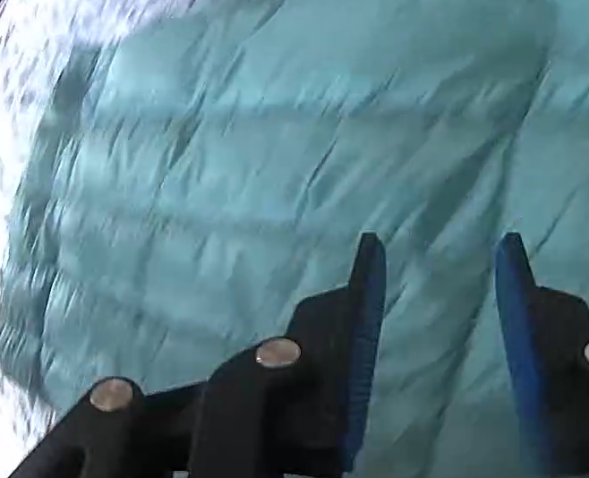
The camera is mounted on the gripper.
closer: the spot at pixel (x=281, y=364) or the spot at pixel (x=194, y=5): The spot at pixel (x=281, y=364)
distance from camera to the spot at pixel (x=88, y=378): 0.338 metres
deeper of the spot at pixel (x=584, y=208) and the spot at pixel (x=431, y=300): The spot at pixel (x=431, y=300)
Euclidean distance the spot at pixel (x=306, y=405) to the spot at pixel (x=88, y=378): 0.302 metres
the spot at pixel (x=223, y=448) depth: 0.069 metres
the spot at pixel (x=306, y=405) camera distance: 0.080 metres
